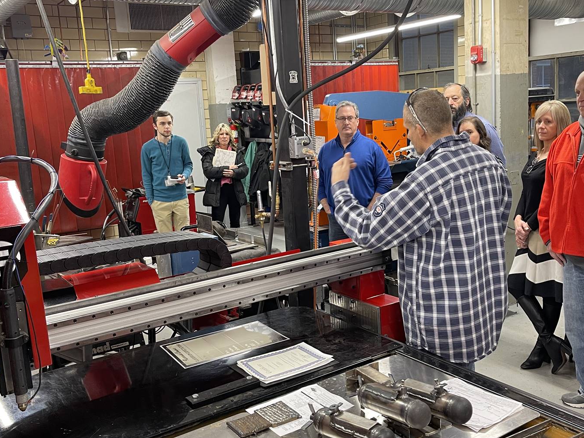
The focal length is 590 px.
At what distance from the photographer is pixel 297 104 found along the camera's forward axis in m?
2.24

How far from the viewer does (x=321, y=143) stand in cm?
262

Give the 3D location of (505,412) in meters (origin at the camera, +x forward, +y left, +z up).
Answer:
(1.32, -0.48, -0.43)

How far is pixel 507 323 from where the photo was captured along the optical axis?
161 inches

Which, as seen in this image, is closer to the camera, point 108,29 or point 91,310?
point 91,310

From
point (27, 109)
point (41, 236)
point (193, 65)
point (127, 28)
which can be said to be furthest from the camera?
point (193, 65)

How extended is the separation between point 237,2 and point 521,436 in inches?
66.4

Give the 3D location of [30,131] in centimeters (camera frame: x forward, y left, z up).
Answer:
(633, 274, 92)

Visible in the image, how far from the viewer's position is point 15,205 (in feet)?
4.24

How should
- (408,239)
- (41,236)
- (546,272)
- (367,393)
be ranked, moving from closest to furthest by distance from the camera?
(367,393), (408,239), (41,236), (546,272)

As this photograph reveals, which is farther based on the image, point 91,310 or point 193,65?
point 193,65

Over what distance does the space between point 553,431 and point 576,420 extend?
0.19 feet

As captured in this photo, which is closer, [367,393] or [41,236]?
[367,393]

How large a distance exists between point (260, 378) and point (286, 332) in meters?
0.36

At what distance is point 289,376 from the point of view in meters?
1.58

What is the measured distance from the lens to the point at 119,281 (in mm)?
2096

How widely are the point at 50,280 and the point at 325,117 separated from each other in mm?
3906

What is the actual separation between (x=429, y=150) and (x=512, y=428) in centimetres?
87

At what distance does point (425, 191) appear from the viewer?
1.73 metres

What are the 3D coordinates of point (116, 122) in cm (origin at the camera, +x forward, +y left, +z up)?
(256, 75, 41)

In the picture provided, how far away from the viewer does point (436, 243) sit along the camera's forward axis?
5.85 feet

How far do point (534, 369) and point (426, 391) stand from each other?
2435 mm

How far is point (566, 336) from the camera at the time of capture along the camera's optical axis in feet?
10.1
